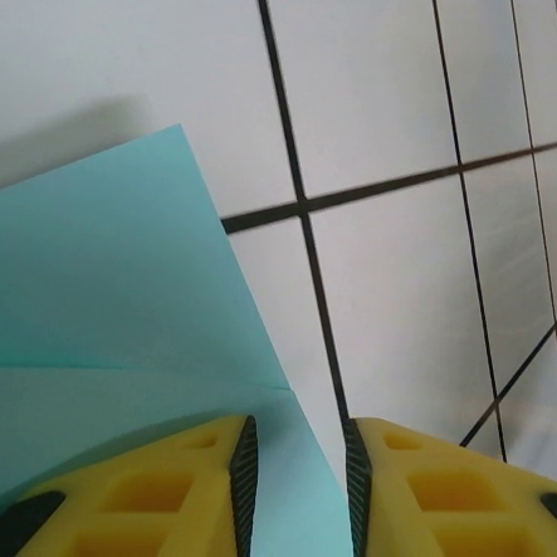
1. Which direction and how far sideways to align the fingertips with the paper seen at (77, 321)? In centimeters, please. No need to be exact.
left by 3 centimeters
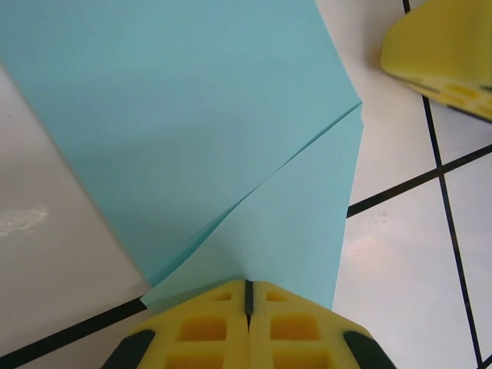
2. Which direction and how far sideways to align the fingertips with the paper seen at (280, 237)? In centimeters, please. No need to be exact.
right by 1 centimeter
